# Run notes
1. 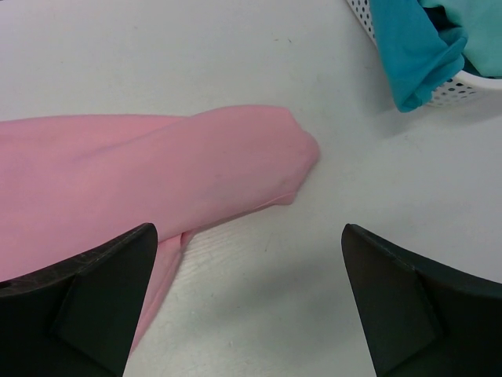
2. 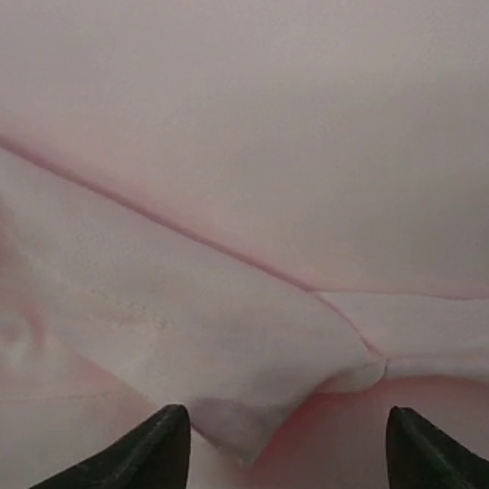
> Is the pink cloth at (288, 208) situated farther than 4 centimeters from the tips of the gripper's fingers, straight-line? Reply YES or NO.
YES.
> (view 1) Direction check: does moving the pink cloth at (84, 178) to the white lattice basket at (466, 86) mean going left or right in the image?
Right.
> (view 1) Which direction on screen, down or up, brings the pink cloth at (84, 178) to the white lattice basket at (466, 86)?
Up.
